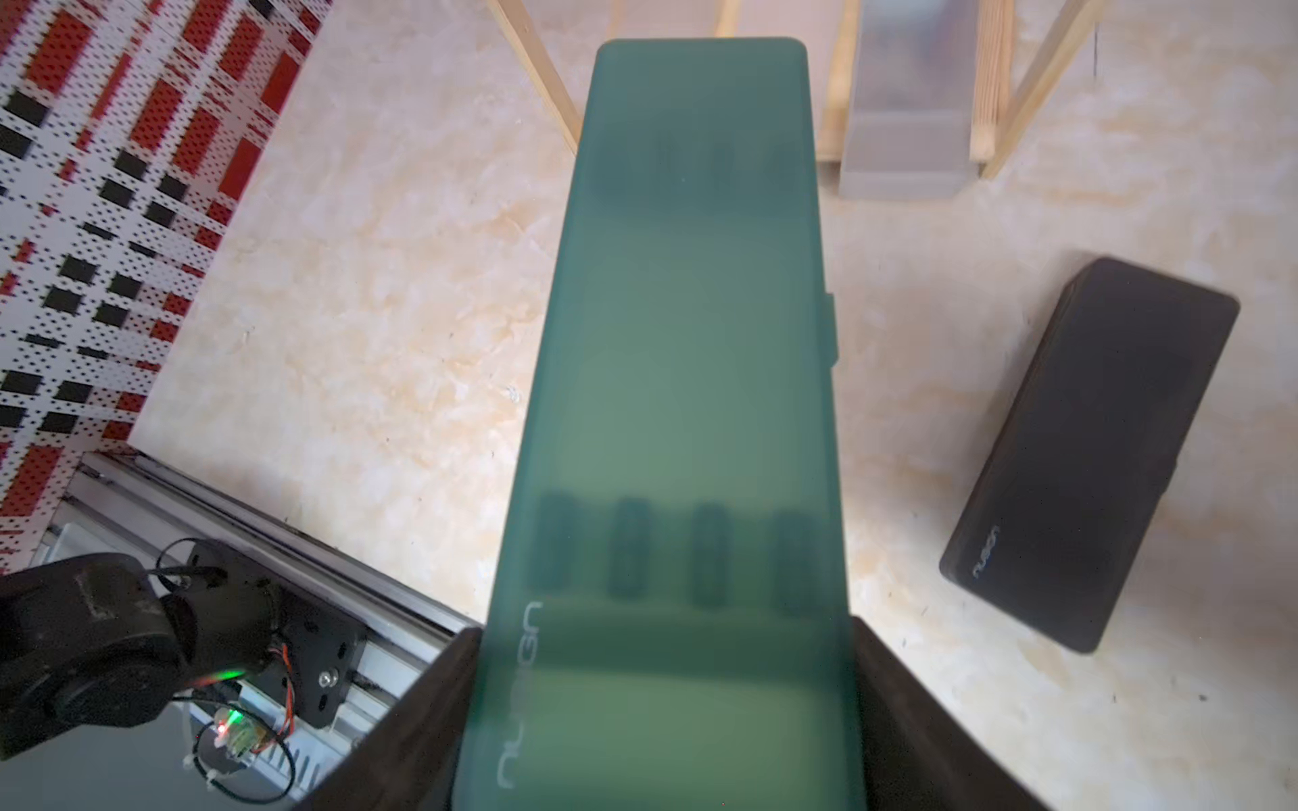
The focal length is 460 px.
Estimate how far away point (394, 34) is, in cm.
52.3
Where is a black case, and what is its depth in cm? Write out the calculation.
Position in the image: (1089, 450)
Edges: (1013, 616), (1163, 274)
Apparent span = √((1163 - 1013)² + (616 - 274)²) = 373 px
Physical span ≈ 20.1 cm
Depth = focal length × physical span / apparent span = 460 × 20.1 / 373 = 24.8 cm
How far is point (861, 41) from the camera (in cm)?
32.0
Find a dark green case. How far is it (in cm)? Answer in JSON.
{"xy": [689, 351], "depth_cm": 11.0}
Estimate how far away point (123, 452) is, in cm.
48.5
